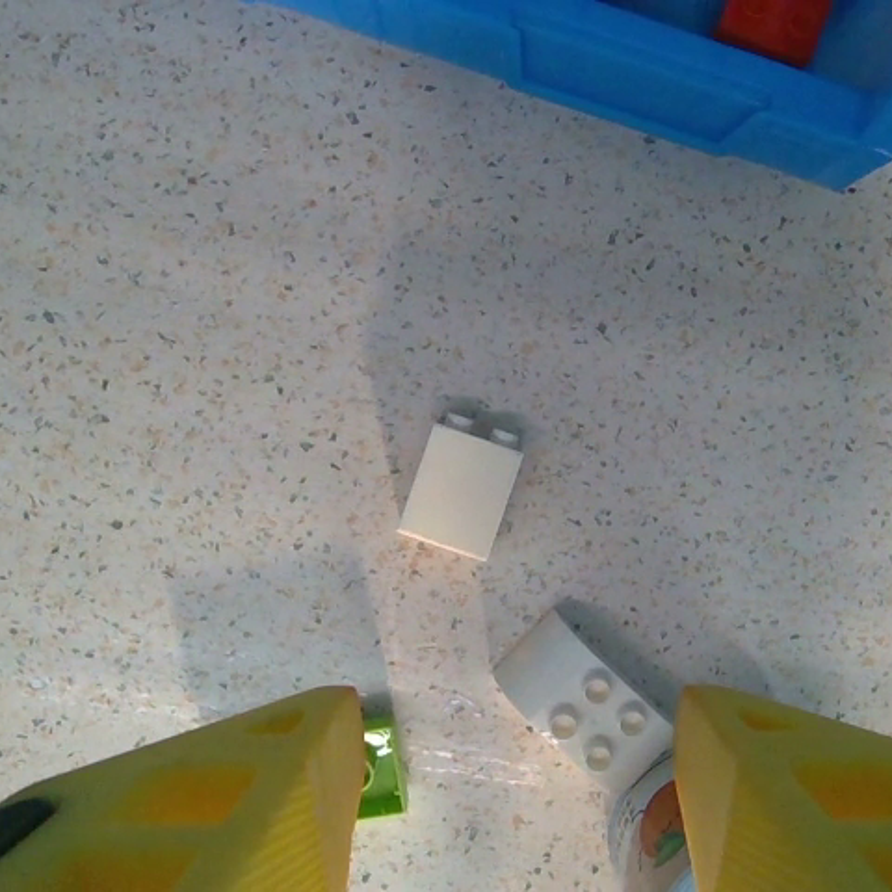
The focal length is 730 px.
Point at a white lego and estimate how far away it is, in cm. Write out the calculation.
Pixel: (465, 474)
Edge pixels: (441, 547), (480, 435)
Size in the image = sqrt((480 - 441)^2 + (547 - 435)^2) = 119 px
Real size ≈ 3.9 cm
Depth = focal length * real size / size in the image = 730 * 3.9 / 119 = 23.9 cm
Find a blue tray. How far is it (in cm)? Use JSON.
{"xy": [636, 64], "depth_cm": 19.6}
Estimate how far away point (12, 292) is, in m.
0.245
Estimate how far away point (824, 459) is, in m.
0.261
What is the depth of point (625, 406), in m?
0.256
